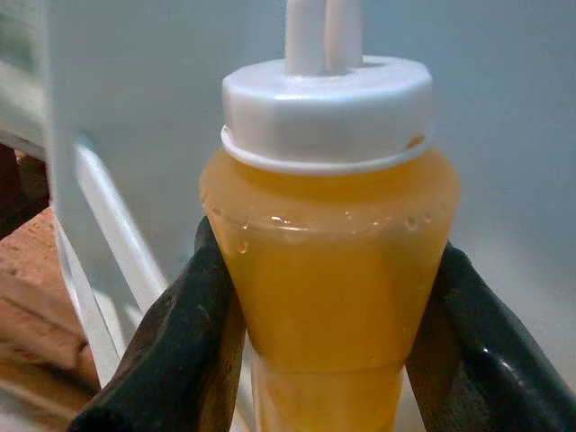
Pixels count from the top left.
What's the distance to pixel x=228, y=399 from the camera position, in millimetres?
71 millimetres from the camera.
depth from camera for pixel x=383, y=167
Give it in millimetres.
Roughly 61 millimetres from the viewpoint.
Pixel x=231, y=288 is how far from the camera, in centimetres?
About 6.6 centimetres.
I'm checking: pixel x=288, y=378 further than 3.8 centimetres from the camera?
yes
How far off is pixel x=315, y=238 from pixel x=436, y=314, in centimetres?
Just about 2.8 centimetres.
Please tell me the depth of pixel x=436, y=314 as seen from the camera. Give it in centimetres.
I'd say 6.4 centimetres.
